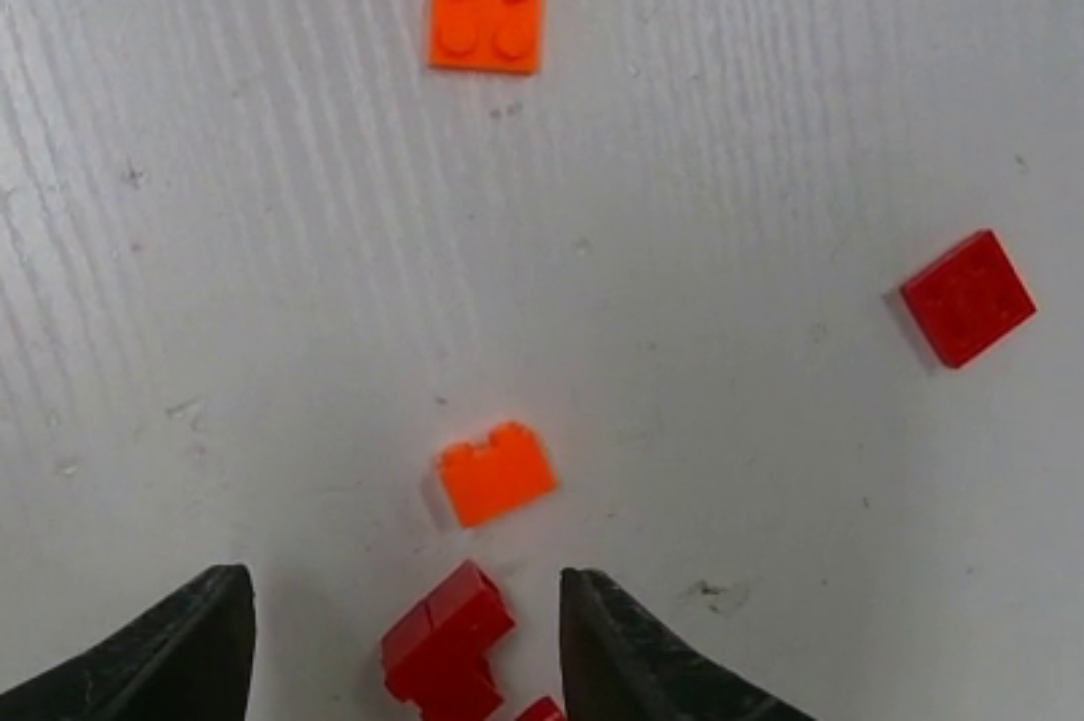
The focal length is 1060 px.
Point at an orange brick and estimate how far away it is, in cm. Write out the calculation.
Position in the image: (496, 474)
Opposite edges: (444, 494), (546, 452)
Span in the image = sqrt((546 - 444)^2 + (494 - 452)^2) = 110 px
Actual span: about 1.7 cm
Distance from the camera = focal length * actual span / span in the image = 1060 * 1.7 / 110 = 16.4 cm
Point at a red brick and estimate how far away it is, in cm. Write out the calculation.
Position in the image: (450, 647)
Opposite edges: (411, 701), (508, 604)
Span in the image = sqrt((508 - 411)^2 + (701 - 604)^2) = 137 px
Actual span: about 2.1 cm
Distance from the camera = focal length * actual span / span in the image = 1060 * 2.1 / 137 = 16.2 cm
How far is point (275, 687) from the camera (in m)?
0.17
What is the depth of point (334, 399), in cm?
16.2
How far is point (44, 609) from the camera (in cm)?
16.3
